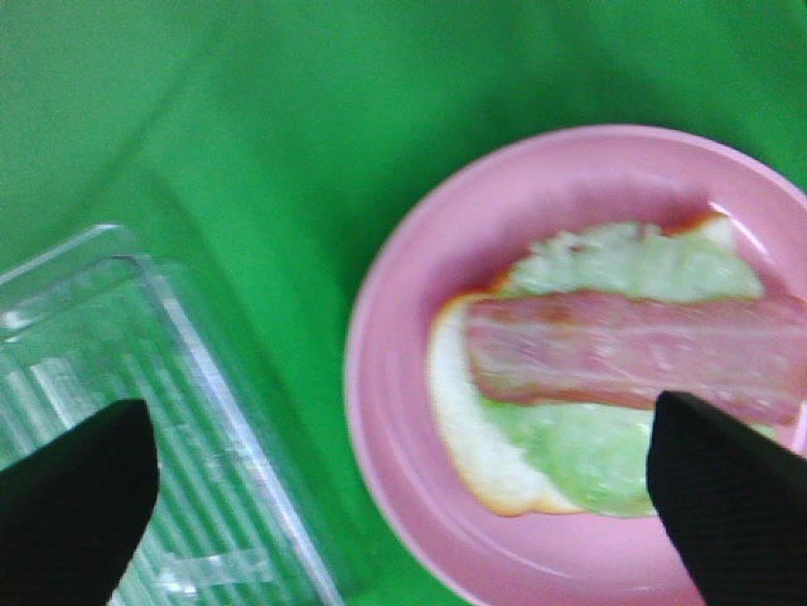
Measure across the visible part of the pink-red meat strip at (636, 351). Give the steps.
Physical span: about 4.3 cm
Edge pixels: (635, 406), (637, 299)
Span in pixels = sqrt((637 - 635)^2 + (406 - 299)^2) = 107 px
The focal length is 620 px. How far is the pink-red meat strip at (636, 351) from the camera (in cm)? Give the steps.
Depth = focal length * physical span / span in pixels = 620 * 4.3 / 107 = 24.9 cm
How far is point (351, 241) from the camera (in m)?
0.268
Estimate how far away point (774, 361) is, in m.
0.239
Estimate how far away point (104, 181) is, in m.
0.271
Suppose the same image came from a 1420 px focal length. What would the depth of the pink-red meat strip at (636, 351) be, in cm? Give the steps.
Depth = focal length * physical span / span in pixels = 1420 * 4.3 / 107 = 57.1 cm
